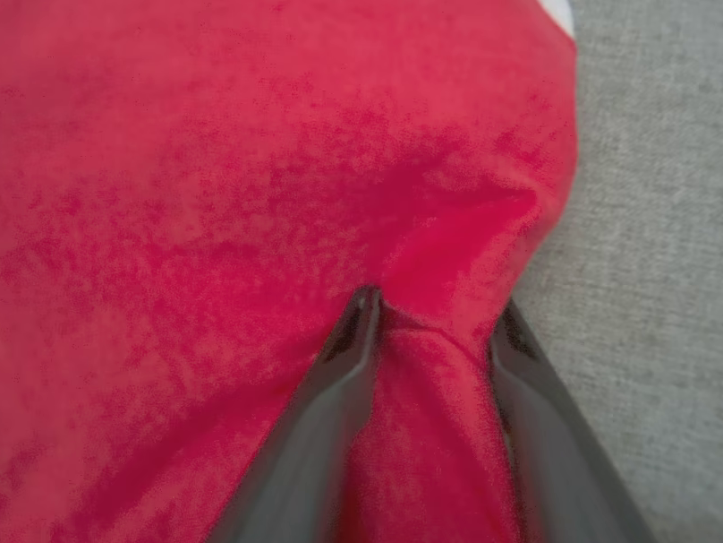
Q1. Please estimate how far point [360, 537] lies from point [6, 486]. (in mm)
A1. 86 mm.

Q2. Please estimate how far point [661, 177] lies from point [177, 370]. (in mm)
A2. 118 mm.

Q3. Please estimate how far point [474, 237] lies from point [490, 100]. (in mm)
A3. 34 mm.

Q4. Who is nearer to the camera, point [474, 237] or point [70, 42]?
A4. Point [474, 237].

